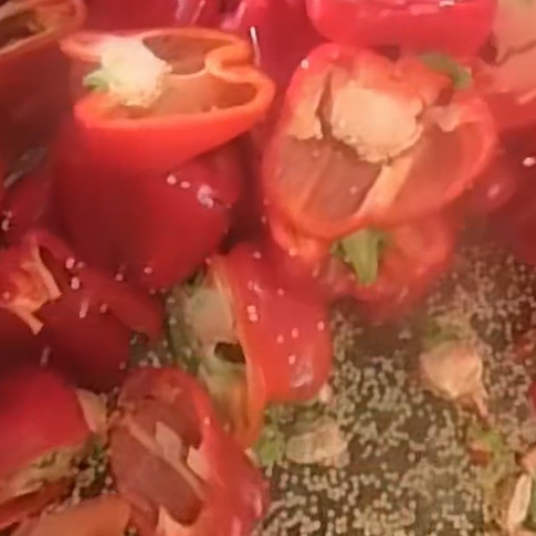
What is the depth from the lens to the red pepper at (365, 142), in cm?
46.3
